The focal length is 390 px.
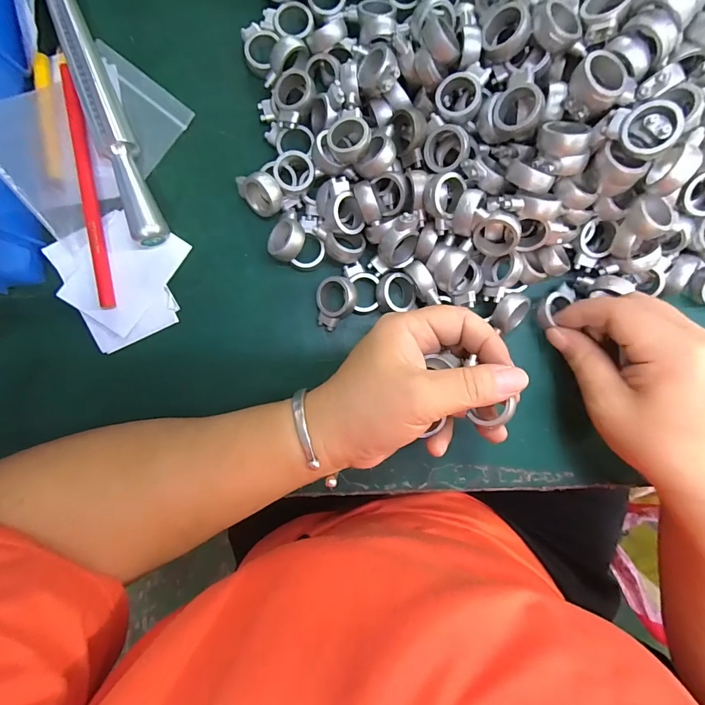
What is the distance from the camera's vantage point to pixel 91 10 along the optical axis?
255 millimetres

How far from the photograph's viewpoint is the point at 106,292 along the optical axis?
24.9 centimetres

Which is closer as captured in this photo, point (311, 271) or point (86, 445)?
point (86, 445)

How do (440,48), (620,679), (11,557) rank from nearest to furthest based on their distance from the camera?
1. (11,557)
2. (620,679)
3. (440,48)

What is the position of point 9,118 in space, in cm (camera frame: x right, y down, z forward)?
(-19.8, -13.5, 22.7)

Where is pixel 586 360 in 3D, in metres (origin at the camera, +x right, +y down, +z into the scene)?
(0.139, 0.005, 0.232)

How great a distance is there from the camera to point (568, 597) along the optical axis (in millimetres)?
343

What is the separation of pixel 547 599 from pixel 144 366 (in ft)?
0.938

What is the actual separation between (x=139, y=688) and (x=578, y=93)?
32.5cm

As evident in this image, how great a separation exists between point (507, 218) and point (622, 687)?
0.236 meters

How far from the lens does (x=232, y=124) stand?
26.1 cm

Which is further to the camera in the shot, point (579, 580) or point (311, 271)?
point (579, 580)

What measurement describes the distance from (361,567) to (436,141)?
25.0 cm

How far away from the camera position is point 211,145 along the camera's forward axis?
0.262 meters

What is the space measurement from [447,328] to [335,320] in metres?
0.077

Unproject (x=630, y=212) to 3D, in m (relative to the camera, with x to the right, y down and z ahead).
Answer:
(0.160, -0.081, 0.225)

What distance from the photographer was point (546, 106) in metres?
0.222

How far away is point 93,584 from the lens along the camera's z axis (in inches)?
6.88

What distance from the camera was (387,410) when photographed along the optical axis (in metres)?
0.182

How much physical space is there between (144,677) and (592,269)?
0.309 m

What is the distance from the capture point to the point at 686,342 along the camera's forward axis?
0.194 metres

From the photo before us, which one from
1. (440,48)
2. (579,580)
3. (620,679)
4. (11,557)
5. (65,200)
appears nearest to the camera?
(11,557)

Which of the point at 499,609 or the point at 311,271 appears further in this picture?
the point at 311,271
